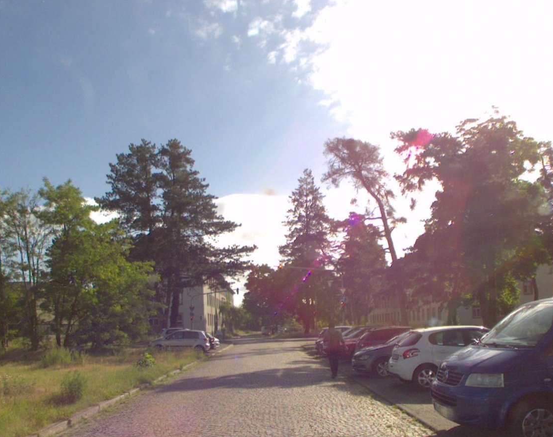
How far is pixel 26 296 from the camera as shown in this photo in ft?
81.1

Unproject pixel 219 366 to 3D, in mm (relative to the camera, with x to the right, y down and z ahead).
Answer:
(-2264, 5752, 18281)

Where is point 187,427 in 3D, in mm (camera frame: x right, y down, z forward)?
(-1374, 3123, 6848)

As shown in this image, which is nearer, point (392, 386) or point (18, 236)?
point (392, 386)

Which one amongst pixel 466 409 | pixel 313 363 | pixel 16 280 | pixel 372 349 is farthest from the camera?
pixel 16 280

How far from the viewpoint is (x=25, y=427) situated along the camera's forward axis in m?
6.69

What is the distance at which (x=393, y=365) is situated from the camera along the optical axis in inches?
457

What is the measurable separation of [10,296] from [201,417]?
26481 millimetres

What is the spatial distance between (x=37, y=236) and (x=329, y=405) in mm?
23498

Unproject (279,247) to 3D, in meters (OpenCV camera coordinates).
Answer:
(0.39, 4.63, 75.88)

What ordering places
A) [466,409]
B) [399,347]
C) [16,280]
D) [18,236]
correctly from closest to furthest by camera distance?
[466,409] → [399,347] → [18,236] → [16,280]

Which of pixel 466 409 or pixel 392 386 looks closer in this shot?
pixel 466 409

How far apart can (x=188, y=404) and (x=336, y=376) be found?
6448 millimetres

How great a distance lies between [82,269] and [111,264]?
16.6 feet

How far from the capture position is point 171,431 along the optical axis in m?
6.69

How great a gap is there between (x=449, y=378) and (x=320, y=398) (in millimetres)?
3866

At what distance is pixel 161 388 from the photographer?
12313mm

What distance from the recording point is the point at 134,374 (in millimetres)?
13663

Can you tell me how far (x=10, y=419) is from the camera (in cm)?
712

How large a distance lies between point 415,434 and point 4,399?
789 cm

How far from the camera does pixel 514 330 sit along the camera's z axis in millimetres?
6560

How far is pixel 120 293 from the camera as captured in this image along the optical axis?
27.2 metres

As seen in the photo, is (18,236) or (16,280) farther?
(16,280)
